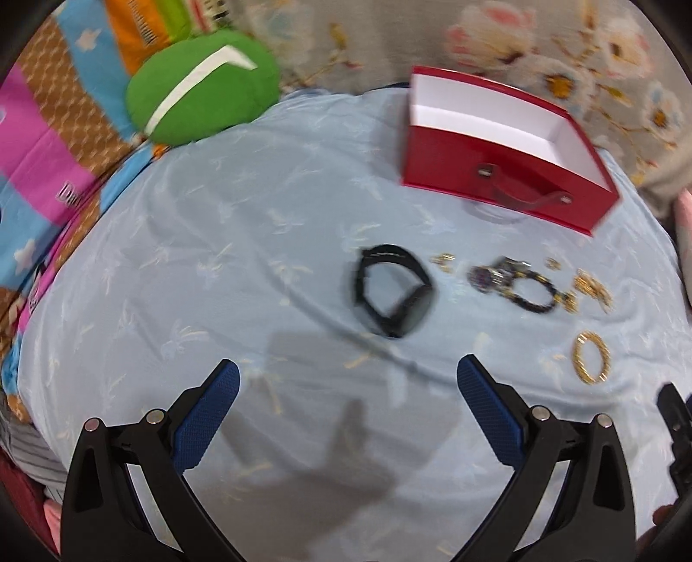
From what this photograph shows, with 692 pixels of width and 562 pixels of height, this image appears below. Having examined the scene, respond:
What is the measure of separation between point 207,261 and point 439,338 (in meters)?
0.236

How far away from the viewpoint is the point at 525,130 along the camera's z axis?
38.2cm

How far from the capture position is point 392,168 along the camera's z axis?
34.4 centimetres

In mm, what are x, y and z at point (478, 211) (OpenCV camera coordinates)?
(165, -86, 296)

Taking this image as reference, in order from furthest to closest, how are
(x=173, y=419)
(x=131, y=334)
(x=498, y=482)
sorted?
(x=131, y=334) > (x=498, y=482) > (x=173, y=419)

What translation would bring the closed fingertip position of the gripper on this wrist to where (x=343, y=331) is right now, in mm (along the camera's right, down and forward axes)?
(-2, 6, 78)

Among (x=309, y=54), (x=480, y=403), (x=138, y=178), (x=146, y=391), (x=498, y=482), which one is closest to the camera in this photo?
(x=480, y=403)

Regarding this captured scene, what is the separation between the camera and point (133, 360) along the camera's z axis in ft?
0.608

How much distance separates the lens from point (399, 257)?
21.5 cm

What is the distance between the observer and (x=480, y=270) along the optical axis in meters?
0.233

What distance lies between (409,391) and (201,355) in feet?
0.560

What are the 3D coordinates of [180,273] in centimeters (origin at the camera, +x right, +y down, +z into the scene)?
(-17.4, -0.7, 24.2)

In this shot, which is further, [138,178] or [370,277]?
[138,178]

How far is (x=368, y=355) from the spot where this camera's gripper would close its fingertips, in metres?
0.072

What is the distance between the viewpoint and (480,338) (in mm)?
202

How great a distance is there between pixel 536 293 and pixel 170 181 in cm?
53.8

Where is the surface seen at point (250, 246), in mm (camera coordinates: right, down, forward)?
(-99, -35, 262)

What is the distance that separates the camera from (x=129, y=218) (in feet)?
1.002

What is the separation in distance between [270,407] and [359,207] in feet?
0.742

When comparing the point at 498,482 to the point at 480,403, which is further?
the point at 498,482

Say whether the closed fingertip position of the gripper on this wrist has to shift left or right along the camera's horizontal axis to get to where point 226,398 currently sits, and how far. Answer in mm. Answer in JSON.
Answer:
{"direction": "left", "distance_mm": 48}

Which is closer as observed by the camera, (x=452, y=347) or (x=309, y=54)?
(x=452, y=347)

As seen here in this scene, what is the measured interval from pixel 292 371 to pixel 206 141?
0.493 m

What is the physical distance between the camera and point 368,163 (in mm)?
351

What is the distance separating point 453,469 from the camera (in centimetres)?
14.3

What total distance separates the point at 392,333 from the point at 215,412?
144 mm

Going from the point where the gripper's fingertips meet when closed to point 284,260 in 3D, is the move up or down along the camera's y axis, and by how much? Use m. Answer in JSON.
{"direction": "up", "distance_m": 0.054}
